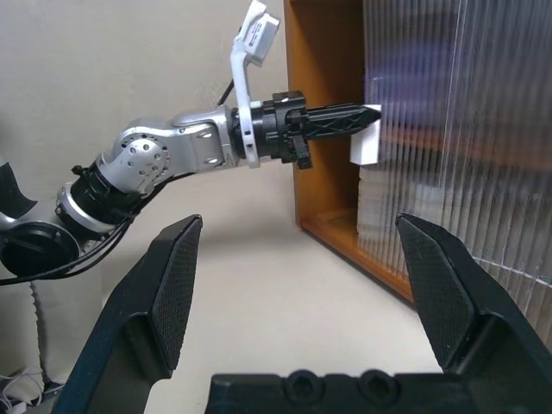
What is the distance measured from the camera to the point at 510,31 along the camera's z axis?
18.6 centimetres

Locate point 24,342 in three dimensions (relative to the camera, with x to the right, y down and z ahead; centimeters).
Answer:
(-66.0, 36.7, 90.1)

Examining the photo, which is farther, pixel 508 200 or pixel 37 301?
pixel 37 301

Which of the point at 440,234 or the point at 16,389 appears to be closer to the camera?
the point at 440,234

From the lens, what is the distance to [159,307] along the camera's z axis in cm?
7.0

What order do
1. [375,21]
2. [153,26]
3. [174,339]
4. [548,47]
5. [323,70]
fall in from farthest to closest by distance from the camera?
[153,26] > [323,70] > [375,21] > [548,47] > [174,339]

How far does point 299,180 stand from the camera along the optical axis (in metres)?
0.427

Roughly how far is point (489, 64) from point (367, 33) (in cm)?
11.8

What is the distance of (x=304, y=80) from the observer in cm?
38.8

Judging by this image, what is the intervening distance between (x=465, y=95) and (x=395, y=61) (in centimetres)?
6.9

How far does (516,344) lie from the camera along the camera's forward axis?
62mm

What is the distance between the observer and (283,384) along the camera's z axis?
0.198ft

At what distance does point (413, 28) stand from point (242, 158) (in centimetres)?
17.0

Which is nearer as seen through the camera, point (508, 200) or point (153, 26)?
point (508, 200)

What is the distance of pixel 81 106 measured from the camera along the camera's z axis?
834mm

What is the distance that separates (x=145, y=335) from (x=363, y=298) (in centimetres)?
29.6

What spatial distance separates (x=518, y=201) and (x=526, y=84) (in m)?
0.068

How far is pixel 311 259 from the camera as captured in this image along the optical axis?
405 millimetres

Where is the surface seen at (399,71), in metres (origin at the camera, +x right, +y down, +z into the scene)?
(0.101, -0.105, 0.263)

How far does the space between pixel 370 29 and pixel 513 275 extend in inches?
8.49

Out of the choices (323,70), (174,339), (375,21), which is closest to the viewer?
(174,339)

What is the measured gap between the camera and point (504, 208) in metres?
0.210

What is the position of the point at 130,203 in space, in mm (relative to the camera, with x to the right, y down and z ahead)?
(-129, -2, 313)
